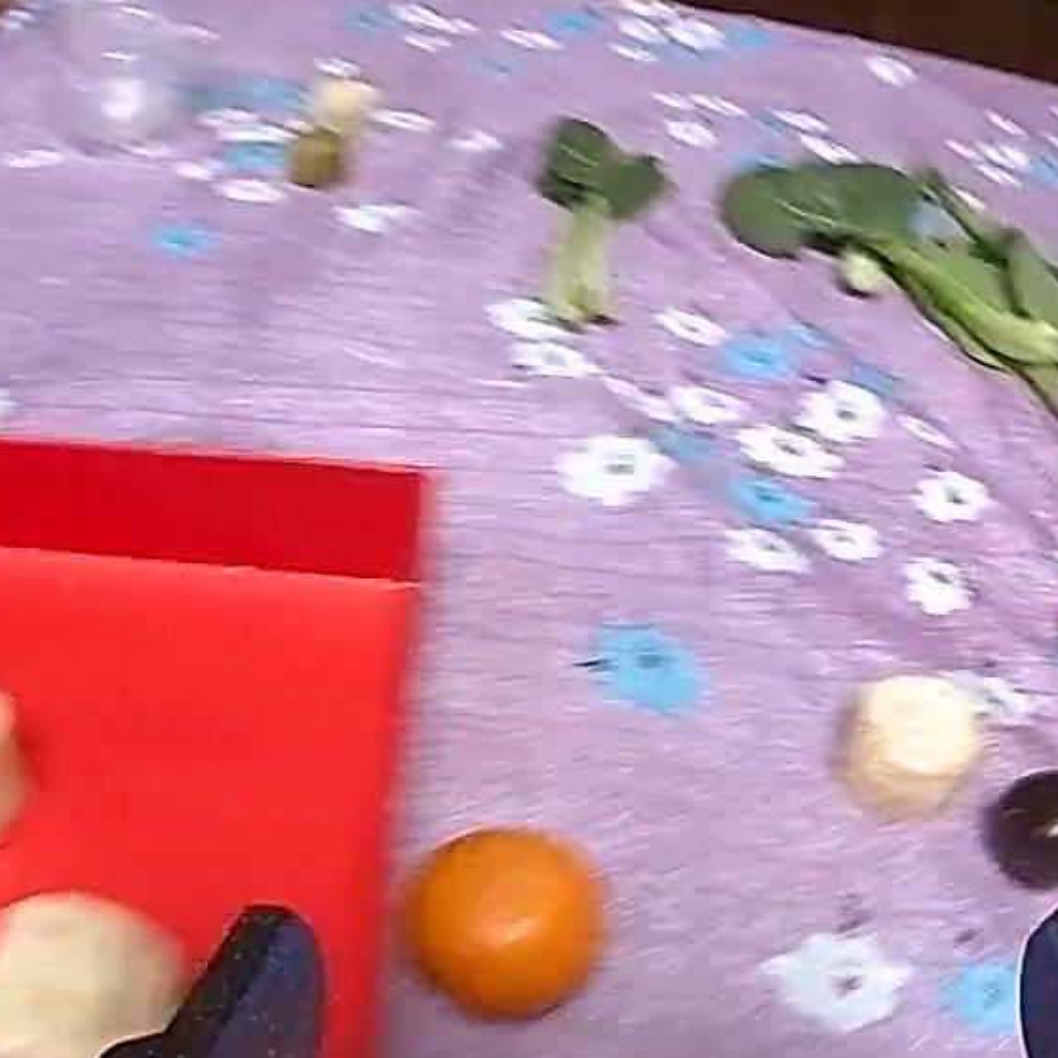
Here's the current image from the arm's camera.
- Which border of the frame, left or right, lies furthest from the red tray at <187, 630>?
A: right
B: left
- A
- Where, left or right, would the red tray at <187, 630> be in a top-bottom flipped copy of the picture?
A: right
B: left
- B
